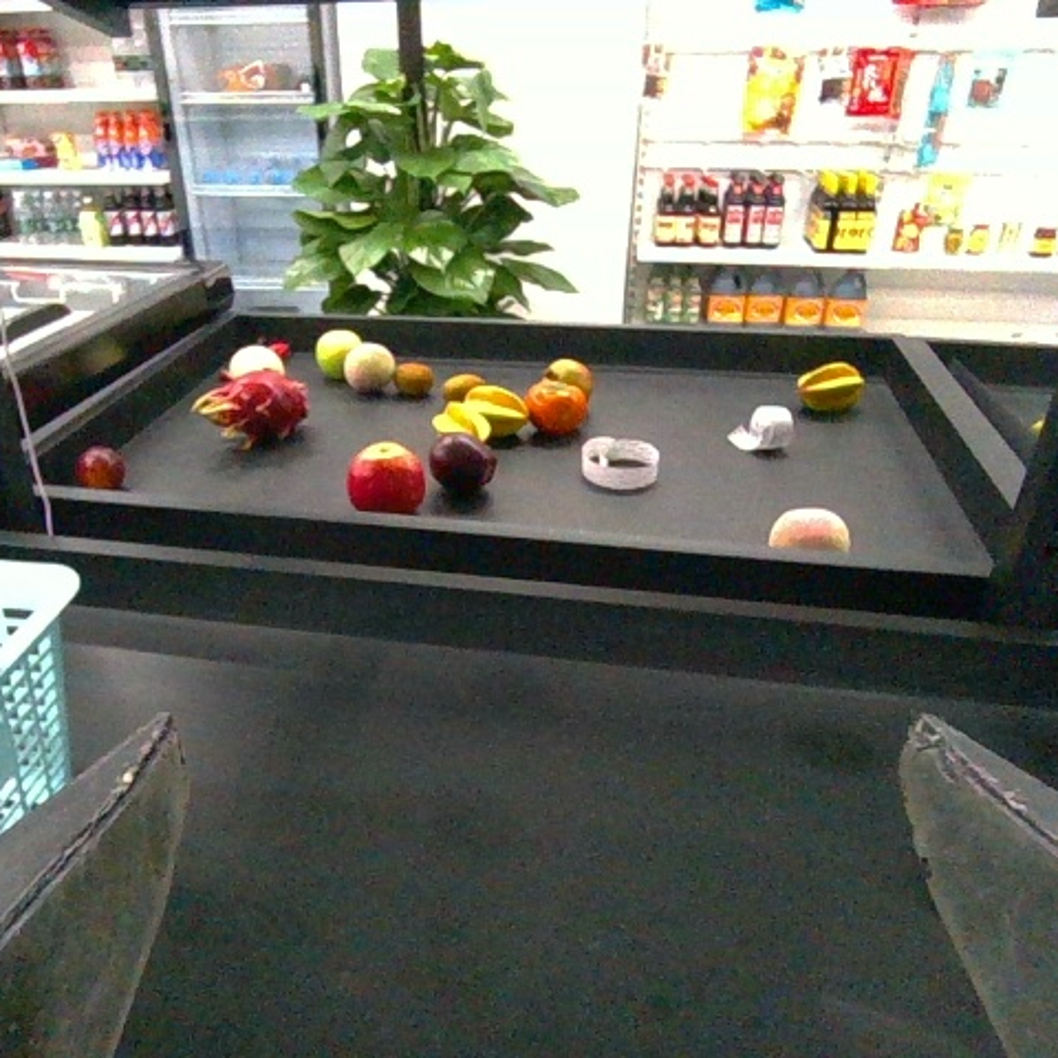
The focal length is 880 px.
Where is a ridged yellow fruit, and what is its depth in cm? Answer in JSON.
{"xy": [832, 386], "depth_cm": 130.0}
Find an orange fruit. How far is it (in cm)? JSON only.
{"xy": [556, 406], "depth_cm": 126.8}
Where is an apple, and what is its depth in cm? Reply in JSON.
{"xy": [386, 479], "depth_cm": 106.6}
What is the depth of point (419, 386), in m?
1.44
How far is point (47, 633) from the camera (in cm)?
57.9
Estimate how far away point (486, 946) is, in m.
0.57
